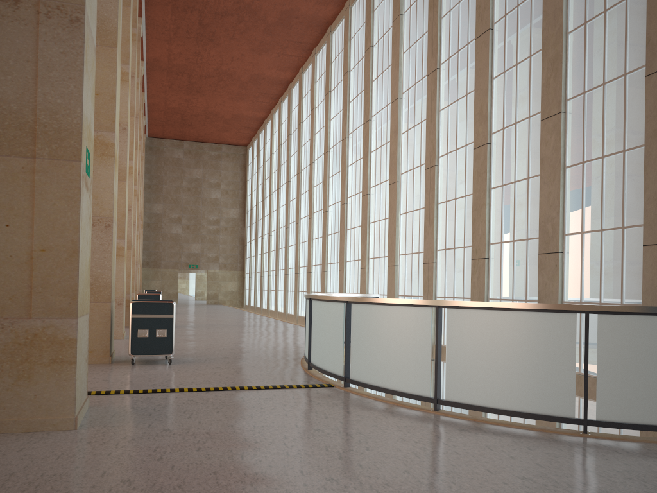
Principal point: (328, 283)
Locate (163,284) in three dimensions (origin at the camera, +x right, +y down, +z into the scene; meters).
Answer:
(-17.34, 0.10, 59.59)

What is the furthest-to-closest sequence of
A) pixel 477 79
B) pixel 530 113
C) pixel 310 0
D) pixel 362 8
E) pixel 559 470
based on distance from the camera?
pixel 310 0 → pixel 362 8 → pixel 477 79 → pixel 530 113 → pixel 559 470

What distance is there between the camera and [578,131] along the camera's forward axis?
1379 centimetres

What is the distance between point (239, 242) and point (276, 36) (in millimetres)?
29918

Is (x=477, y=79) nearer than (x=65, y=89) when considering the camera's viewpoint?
No

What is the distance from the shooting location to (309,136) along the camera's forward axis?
37.6m

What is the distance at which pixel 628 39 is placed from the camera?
1239 centimetres

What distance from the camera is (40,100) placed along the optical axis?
7.34 m

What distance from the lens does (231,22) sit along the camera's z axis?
33138mm

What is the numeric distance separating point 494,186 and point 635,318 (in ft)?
33.5

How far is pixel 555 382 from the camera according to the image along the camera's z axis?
7.90 meters

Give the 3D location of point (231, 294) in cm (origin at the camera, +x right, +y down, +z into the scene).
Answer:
(-1050, 115, 6173)

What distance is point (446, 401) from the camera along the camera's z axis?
8.84 metres

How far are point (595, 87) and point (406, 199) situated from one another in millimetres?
10293

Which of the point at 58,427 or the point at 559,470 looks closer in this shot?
the point at 559,470

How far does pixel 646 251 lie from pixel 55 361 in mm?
11055

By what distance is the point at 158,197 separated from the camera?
59.5 meters

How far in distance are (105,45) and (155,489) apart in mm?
12008

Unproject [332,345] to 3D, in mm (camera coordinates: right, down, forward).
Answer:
(85, 1259, 11548)

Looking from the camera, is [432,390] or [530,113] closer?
[530,113]

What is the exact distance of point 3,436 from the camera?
7.05m

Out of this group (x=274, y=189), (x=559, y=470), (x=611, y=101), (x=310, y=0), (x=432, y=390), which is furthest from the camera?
(x=274, y=189)

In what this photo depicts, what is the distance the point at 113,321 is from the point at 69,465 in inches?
359
